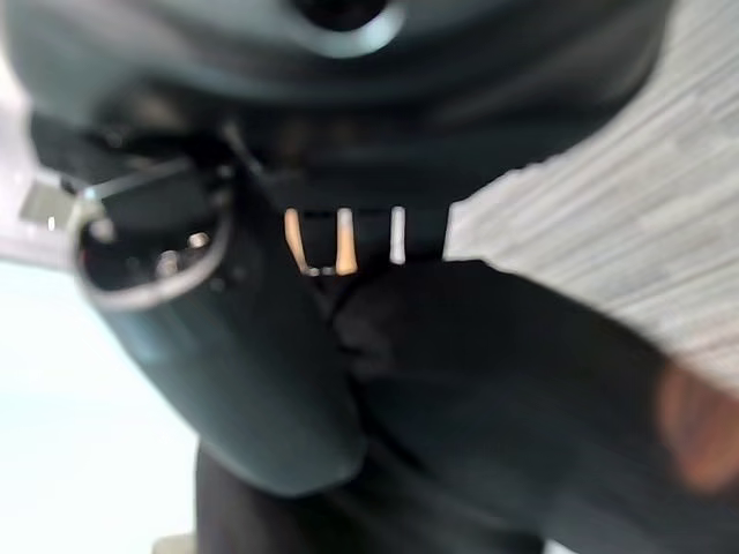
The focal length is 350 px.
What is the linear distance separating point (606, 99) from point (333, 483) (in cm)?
9.0

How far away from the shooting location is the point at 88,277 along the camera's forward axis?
0.049 metres

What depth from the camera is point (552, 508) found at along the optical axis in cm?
8.1

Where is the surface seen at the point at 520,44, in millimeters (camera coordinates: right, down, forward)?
(19, -31, 45)

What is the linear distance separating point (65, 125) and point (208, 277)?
31 mm

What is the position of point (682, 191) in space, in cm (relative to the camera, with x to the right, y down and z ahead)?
(59.0, -18.5, 65.3)

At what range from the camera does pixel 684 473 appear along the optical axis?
0.073 meters

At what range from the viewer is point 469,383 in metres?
0.081

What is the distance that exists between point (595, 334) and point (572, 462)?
30 mm

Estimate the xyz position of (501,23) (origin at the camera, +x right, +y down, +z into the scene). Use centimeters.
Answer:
(1.6, -3.3, 4.3)

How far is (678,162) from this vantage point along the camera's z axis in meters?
0.664

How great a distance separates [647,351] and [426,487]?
0.206 ft

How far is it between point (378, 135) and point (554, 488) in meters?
0.085

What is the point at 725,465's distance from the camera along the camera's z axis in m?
0.071

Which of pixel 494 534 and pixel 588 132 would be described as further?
pixel 494 534

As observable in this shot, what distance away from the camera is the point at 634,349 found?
0.085 m

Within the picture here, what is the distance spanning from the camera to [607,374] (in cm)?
8.1

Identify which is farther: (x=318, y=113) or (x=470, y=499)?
(x=470, y=499)

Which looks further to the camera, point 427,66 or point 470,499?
point 470,499

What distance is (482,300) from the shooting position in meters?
0.091

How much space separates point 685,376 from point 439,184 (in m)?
0.073
